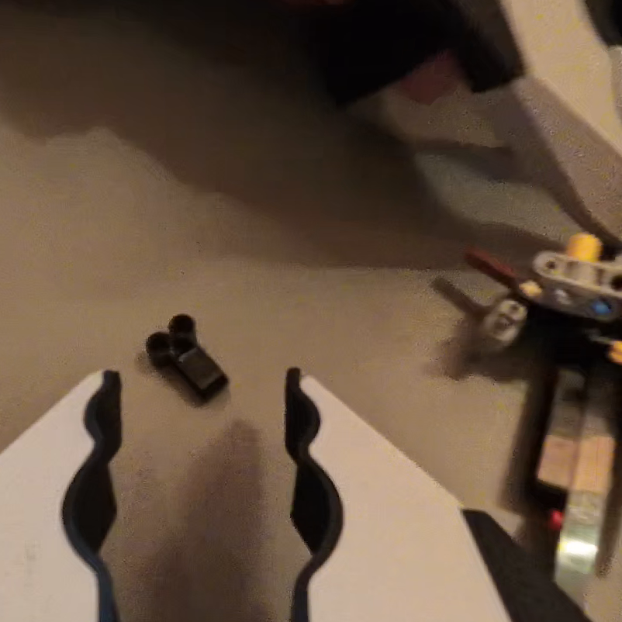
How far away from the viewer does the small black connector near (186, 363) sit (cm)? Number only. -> 17
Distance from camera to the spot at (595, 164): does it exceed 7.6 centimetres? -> yes
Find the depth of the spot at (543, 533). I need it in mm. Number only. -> 163
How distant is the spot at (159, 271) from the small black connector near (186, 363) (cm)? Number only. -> 3
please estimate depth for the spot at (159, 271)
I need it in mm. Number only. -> 187
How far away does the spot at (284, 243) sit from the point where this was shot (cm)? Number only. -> 20
